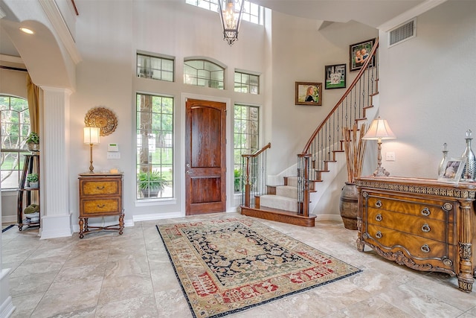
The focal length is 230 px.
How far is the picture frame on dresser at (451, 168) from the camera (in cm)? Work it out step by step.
Edges: (438, 180), (465, 160)
True size ≈ 31.9 cm
Size in the image = √((465 - 438)² + (180 - 160)²) = 34 px
Distance from the camera = focal length × true size / size in the image = 230 × 31.9 / 34 = 215.8 cm
